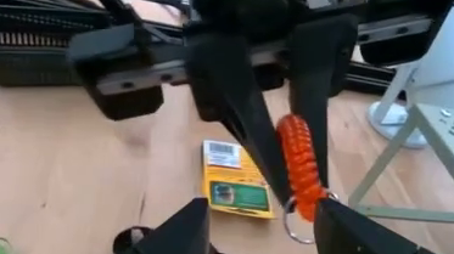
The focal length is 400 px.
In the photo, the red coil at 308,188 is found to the right of the gripper.
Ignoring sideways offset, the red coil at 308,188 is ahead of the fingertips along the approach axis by 3.9 centimeters.
